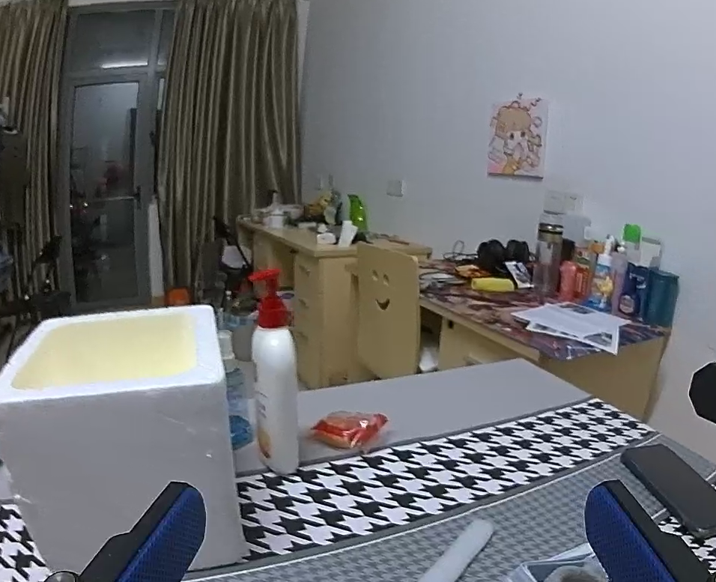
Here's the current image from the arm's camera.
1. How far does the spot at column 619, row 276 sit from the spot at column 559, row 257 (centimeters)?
That's roughly 19.7cm.
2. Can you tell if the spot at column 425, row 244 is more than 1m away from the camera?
Yes.
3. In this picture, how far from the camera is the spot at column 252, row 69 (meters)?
I'd say 3.550m.
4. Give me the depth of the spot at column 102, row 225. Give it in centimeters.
Around 346.9cm.
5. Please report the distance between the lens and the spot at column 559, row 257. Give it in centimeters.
Its depth is about 129.3cm.
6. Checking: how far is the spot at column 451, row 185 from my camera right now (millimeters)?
2010mm, roughly.
